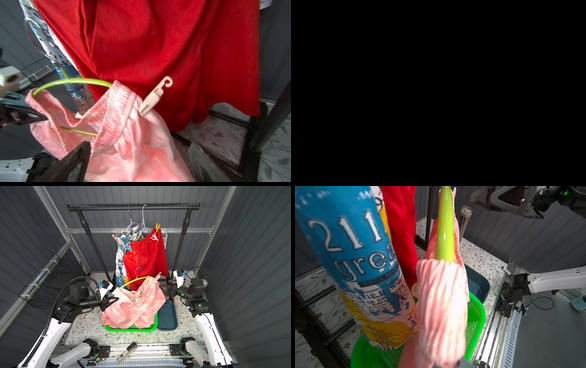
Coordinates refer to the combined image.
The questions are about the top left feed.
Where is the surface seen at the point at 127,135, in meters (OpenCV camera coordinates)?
(-0.023, 0.072, 0.171)

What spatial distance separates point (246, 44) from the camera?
228 mm

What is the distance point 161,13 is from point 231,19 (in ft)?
0.522

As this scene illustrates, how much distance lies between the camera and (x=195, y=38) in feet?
0.764

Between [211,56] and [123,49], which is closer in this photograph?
[123,49]

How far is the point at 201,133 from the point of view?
40.6 centimetres

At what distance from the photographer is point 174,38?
0.711 ft

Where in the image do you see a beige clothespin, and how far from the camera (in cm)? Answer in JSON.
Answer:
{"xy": [152, 98], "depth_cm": 13.6}

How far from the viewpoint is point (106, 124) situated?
0.174 m

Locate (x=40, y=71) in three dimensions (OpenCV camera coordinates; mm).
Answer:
(-564, -94, 573)

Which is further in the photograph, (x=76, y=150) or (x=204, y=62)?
(x=204, y=62)

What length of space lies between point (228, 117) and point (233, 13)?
1.126 feet

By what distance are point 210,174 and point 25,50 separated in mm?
828

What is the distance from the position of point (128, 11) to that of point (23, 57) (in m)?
0.675

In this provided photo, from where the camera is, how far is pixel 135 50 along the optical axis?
0.686 ft

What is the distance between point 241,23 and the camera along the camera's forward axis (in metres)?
0.217

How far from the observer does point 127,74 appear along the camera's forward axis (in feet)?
0.752

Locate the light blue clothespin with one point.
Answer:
(19, 102)
